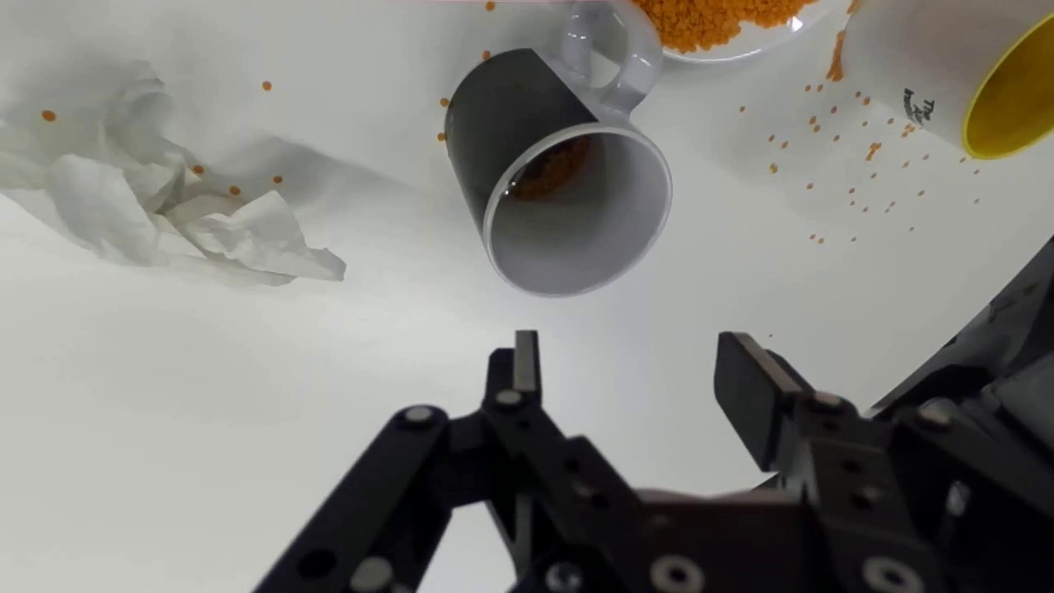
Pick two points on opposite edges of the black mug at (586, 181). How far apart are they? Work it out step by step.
True size ≈ 12.0 cm
Edge pixels: (534, 50), (623, 273)
Size in pixels = √((623 - 534)² + (273 - 50)²) = 240 px
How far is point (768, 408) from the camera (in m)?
0.128
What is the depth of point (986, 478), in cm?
9.7
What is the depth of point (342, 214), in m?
0.323
